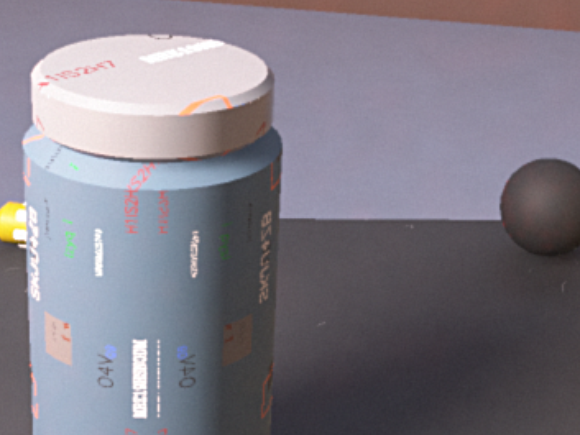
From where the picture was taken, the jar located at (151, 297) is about 319 mm away.
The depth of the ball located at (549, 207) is 529 mm.
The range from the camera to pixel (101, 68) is 326 mm.
